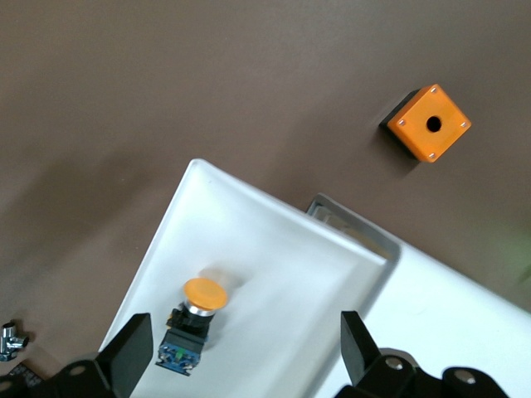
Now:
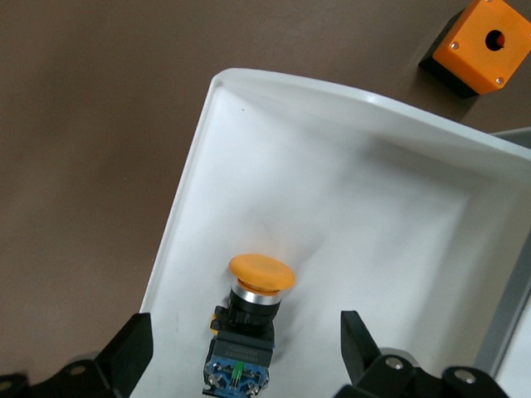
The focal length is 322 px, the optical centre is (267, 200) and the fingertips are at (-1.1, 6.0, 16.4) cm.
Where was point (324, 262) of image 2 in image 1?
[251, 290]
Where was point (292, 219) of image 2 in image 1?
[233, 259]
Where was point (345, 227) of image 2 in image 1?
[268, 269]
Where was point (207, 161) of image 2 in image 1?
[180, 213]
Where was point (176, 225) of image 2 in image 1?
[153, 252]
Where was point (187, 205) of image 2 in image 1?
[162, 240]
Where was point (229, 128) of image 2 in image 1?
[198, 192]
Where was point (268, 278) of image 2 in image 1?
[206, 300]
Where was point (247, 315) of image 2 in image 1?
[190, 320]
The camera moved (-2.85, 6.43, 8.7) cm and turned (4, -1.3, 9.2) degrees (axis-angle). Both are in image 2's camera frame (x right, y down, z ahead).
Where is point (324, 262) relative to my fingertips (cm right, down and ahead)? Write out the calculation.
Match in image 1: (251, 290)
Lens distortion: small
With the camera's turn undone = (251, 290) rotated by (-4, 1.3, -9.2) degrees = (275, 315)
Disparity in y = 315 - 262 = 53 px
Pixels from centre = 315 - 200 = 115 px
Depth = (focal length * move down - pixels from centre * move ahead) / disparity = (322 * 6.43 - 115 * 8.7) / 53 = (2070.46 - 1000.5) / 53 = 1069.96 / 53 = 20.2 cm
Right of the camera = (x - centre x) * depth / focal length = (324 - 267) * 20.2 / 322 = 3.6 cm
Down from the camera = (y - centre y) * depth / focal length = (262 - 200) * 20.2 / 322 = 3.9 cm
From the fingertips = (right, down, depth) - fingertips = (3.6, 3.9, 20.2) - (-1.1, 6.0, 16.4) = (4.7, -2.1, 3.8) cm
If I closed now, would that point be between the fingertips? no
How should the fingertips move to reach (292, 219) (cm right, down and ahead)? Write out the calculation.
Match in image 1: (233, 259)
Lens distortion: small
With the camera's turn undone = (233, 259) rotated by (-4, 1.3, -9.2) degrees = (252, 287)
Disparity in y = 287 - 219 = 68 px
Pixels from centre = 287 - 200 = 87 px
Depth = (focal length * move down - pixels from centre * move ahead) / disparity = (322 * 6.43 - 87 * 8.7) / 68 = (2070.46 - 756.9) / 68 = 1313.56 / 68 = 19.3 cm
Right of the camera = (x - centre x) * depth / focal length = (292 - 267) * 19.3 / 322 = 1.5 cm
Down from the camera = (y - centre y) * depth / focal length = (219 - 200) * 19.3 / 322 = 1.1 cm
From the fingertips = (right, down, depth) - fingertips = (1.5, 1.1, 19.3) - (-1.1, 6.0, 16.4) = (2.6, -4.9, 2.9) cm
If I closed now, would that point be between the fingertips? no
